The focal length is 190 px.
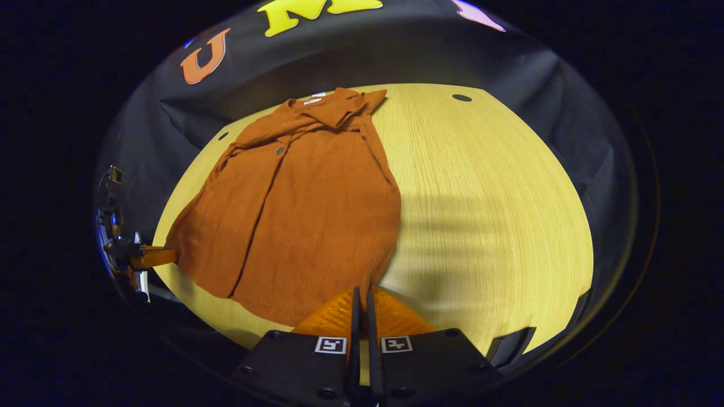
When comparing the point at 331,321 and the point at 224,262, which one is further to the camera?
the point at 224,262

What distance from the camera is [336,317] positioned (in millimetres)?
94

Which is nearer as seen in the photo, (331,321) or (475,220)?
(331,321)

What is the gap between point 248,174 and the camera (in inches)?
11.79

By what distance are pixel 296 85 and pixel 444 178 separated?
0.60 metres

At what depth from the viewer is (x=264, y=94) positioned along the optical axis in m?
0.47

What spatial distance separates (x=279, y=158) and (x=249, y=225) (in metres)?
0.15

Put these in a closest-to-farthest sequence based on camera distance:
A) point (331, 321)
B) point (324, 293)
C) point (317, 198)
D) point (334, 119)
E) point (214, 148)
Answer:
point (331, 321), point (324, 293), point (317, 198), point (334, 119), point (214, 148)

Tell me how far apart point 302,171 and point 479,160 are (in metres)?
0.28

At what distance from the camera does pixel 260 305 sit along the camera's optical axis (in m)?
0.16

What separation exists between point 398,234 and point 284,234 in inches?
5.52

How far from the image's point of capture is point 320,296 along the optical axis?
163mm

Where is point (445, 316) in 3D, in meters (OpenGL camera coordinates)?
(0.078, -0.117, -0.131)

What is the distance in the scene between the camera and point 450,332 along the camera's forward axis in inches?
2.48

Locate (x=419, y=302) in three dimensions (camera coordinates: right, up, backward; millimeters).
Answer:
(53, -102, -146)

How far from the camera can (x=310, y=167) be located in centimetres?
27.6

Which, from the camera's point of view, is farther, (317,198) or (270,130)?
(270,130)

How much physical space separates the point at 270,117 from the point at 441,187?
51.2 cm

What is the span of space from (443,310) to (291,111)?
60.1cm

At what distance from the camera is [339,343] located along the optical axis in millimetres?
62

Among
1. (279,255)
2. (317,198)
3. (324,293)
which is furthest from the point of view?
(317,198)

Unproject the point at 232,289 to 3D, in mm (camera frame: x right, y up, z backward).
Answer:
(-176, -125, -173)

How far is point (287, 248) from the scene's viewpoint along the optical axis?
0.20m
